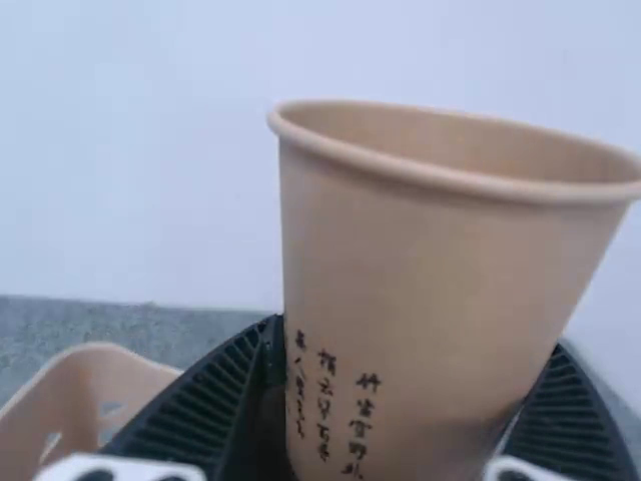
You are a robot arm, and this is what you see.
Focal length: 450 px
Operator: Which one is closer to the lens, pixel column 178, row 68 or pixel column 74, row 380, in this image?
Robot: Pixel column 74, row 380.
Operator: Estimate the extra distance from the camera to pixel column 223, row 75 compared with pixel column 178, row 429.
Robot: 30.6 centimetres.
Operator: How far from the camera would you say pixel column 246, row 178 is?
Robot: 44.1 centimetres.
